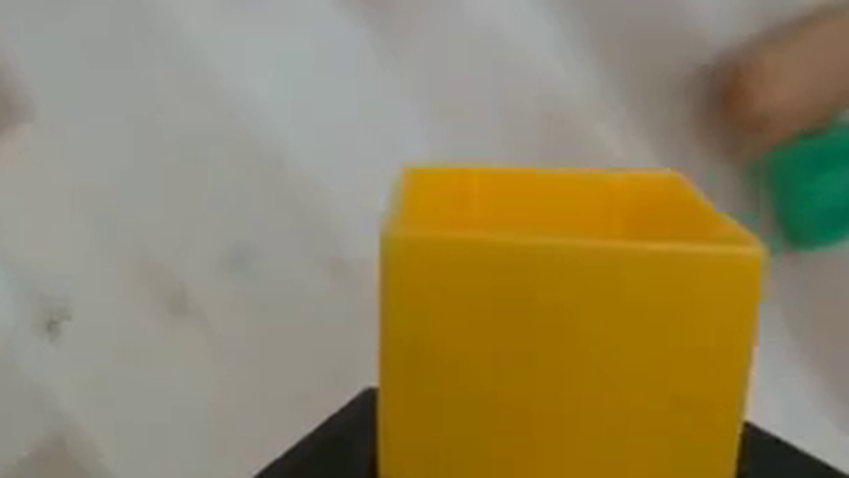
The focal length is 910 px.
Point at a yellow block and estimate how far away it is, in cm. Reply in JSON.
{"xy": [568, 278], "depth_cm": 7.5}
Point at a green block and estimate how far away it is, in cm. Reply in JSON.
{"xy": [822, 171], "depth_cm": 25.5}
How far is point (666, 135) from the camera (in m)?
0.272
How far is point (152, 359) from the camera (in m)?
0.257
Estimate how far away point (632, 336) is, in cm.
7.6
